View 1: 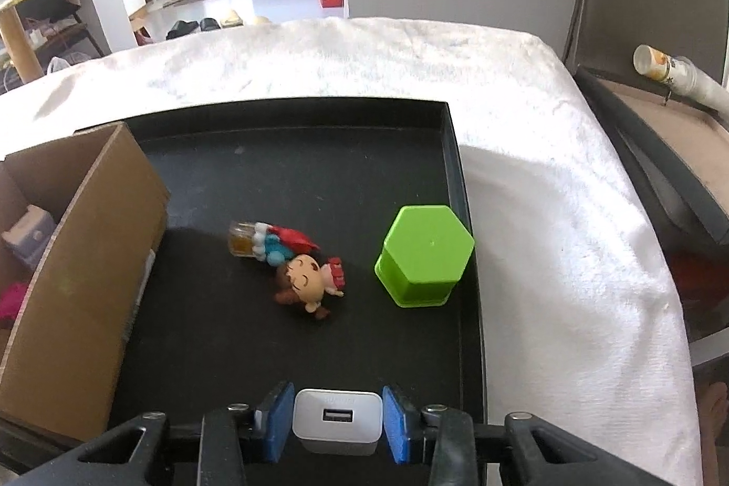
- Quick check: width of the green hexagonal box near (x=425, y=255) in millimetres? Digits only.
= 48
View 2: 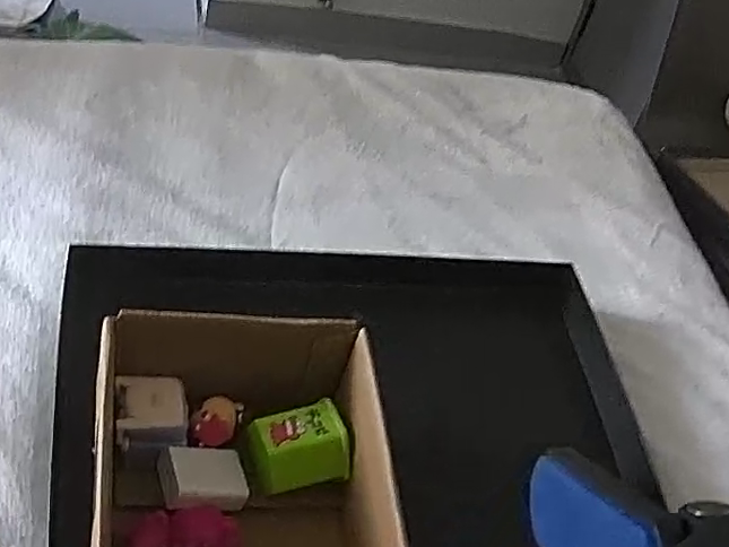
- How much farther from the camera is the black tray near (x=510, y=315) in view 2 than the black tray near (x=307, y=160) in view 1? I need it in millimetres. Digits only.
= 349
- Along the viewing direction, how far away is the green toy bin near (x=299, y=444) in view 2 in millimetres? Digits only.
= 480
